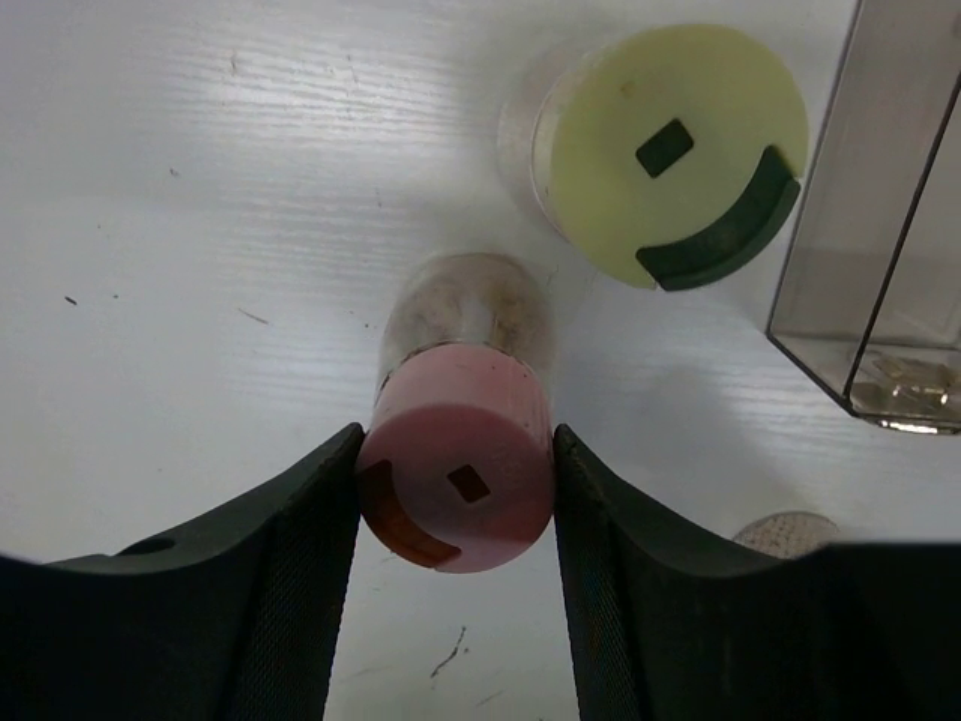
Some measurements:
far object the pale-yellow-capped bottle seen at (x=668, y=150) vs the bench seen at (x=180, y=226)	The bench
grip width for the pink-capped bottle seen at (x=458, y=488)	4.0 centimeters
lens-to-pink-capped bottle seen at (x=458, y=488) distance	12.6 centimeters
